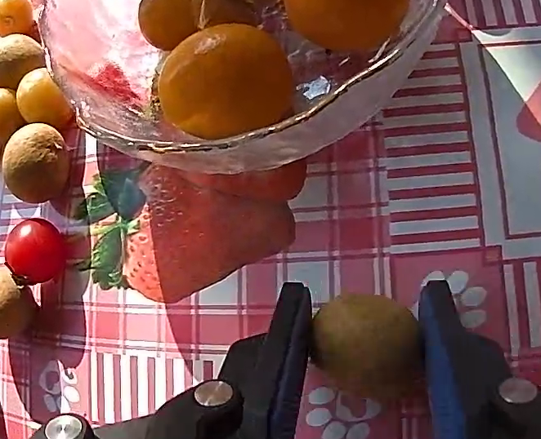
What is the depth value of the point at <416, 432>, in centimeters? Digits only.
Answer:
11.9
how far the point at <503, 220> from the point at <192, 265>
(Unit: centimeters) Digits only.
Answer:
9.1
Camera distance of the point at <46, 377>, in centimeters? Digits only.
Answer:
16.0
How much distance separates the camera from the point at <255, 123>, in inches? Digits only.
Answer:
5.2
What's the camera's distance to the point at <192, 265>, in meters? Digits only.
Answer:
0.151
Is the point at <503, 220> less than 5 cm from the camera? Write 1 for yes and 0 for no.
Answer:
0
